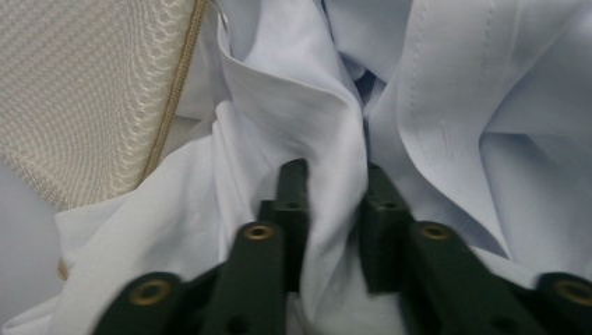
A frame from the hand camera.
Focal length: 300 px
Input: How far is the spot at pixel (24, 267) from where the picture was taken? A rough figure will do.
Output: About 14 centimetres from the camera.
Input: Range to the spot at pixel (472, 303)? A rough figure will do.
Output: Roughly 5 centimetres.
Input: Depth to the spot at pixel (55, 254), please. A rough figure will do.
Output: About 14 centimetres from the camera.
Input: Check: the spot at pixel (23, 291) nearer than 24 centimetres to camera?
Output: Yes.
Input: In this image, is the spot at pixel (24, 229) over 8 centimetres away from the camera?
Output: Yes.
